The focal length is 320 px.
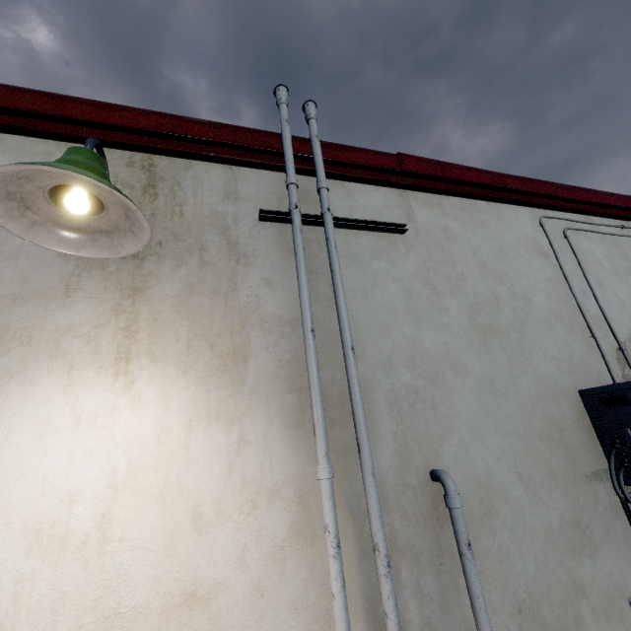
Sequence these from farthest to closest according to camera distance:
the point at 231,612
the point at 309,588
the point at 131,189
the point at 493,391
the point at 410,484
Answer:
the point at 493,391
the point at 131,189
the point at 410,484
the point at 309,588
the point at 231,612

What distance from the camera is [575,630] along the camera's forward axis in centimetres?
148

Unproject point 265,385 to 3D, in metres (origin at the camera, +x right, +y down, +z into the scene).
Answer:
(-0.24, 0.34, 1.52)

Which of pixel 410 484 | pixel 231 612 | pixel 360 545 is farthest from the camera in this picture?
pixel 410 484

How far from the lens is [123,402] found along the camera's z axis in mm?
1327

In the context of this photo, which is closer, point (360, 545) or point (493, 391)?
point (360, 545)

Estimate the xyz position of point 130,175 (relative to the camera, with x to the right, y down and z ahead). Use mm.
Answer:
(-1033, -785, 1764)

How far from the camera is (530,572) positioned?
1526mm

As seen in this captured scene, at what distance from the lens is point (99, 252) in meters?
1.25

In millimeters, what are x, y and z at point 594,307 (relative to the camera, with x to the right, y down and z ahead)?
(2176, -65, 2465)

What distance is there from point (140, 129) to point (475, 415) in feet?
8.21

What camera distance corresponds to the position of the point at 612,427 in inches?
72.2

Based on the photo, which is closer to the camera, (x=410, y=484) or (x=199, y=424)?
(x=199, y=424)

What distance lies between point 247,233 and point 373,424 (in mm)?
1258

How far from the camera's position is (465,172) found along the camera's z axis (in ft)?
8.32

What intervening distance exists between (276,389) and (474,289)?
154 cm

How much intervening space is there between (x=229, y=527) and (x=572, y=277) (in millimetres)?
2959

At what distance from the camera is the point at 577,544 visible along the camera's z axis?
5.41ft

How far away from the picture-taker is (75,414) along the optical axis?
1264mm

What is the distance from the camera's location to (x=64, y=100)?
1733mm

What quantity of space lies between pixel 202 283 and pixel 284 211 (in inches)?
26.1

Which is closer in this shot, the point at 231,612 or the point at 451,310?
the point at 231,612

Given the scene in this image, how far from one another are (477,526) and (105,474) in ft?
5.54
